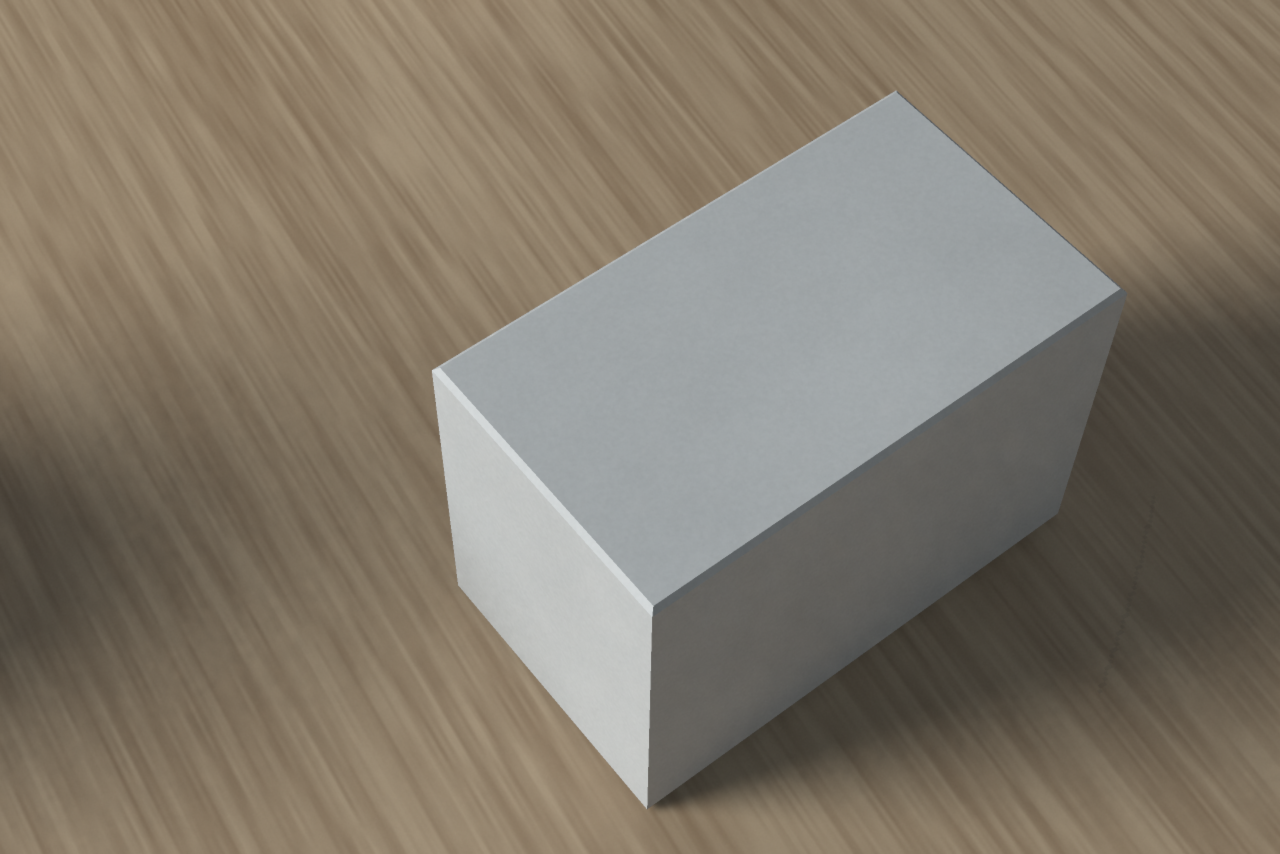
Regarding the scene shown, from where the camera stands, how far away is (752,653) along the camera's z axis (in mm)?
295

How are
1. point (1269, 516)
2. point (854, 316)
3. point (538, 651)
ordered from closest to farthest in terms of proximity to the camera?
point (854, 316), point (538, 651), point (1269, 516)

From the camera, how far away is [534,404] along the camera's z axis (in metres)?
0.281

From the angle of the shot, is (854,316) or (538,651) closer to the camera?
(854,316)

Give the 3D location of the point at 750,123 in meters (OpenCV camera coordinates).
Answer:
(0.020, -0.054, 0.386)

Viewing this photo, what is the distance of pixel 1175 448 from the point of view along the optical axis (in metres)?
0.347

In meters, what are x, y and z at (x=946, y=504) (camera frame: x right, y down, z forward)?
(0.043, 0.011, 0.304)

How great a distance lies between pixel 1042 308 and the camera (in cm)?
29.0

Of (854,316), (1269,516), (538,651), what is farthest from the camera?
(1269,516)

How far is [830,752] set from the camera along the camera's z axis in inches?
12.46

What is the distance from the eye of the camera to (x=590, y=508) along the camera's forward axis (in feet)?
0.891

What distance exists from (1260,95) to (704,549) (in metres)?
0.178

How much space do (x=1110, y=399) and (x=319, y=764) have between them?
14.0 cm

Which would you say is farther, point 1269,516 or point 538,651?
point 1269,516

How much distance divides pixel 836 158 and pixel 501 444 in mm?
67

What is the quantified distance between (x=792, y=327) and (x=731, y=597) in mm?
38

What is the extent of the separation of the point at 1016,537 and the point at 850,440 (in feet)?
0.217

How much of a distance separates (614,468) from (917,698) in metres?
0.074

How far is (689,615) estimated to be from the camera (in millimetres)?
271

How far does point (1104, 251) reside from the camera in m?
0.370

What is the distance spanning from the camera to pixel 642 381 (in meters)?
0.283

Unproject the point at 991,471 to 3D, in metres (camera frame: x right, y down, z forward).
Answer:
(0.050, 0.006, 0.306)
